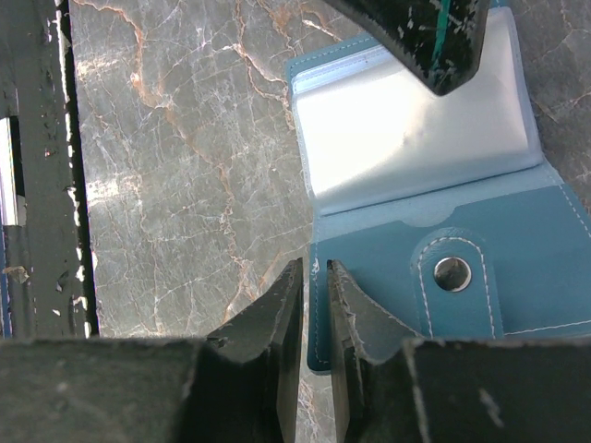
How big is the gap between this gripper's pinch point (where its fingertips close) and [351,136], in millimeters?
62

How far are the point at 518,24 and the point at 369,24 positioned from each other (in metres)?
0.115

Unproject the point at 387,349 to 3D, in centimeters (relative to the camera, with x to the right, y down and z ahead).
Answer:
(1.6, 2.3, 7.0)

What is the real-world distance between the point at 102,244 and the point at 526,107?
0.754 feet

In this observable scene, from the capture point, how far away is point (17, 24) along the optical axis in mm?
265

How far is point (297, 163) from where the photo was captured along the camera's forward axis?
0.661 ft

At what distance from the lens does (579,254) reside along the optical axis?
122mm

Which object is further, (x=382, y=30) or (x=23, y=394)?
(x=382, y=30)

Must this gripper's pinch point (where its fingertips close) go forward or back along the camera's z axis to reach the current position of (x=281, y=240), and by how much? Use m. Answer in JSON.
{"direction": "forward", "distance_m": 0.053}

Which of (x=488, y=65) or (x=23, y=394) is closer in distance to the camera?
(x=23, y=394)

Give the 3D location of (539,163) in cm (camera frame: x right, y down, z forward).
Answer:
(9.9, -2.3, 15.6)

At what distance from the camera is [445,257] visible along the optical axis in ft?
0.342

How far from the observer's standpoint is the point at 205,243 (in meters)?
0.216

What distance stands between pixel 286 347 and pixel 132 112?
0.199 metres

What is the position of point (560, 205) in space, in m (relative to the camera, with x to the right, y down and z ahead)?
(0.095, -0.006, 0.137)

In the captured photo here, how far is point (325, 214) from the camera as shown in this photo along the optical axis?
184 mm

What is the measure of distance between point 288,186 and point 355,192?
1.59 inches

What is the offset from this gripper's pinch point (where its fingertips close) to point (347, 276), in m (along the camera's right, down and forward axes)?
(0.009, 0.000, -0.027)

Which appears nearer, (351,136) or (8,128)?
(351,136)

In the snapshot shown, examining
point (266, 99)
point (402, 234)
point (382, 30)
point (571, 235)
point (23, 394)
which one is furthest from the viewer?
point (266, 99)

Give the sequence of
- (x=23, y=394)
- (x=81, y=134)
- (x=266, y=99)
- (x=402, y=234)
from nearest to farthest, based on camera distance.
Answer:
(x=23, y=394) → (x=402, y=234) → (x=266, y=99) → (x=81, y=134)

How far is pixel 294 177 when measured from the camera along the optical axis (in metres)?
0.202

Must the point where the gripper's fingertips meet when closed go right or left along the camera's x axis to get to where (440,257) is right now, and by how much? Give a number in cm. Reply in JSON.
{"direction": "right", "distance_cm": 3.1}

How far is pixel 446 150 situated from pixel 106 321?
20.5 cm

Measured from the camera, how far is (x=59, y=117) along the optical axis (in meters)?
0.252

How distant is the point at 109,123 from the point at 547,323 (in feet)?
0.787

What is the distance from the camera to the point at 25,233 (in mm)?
258
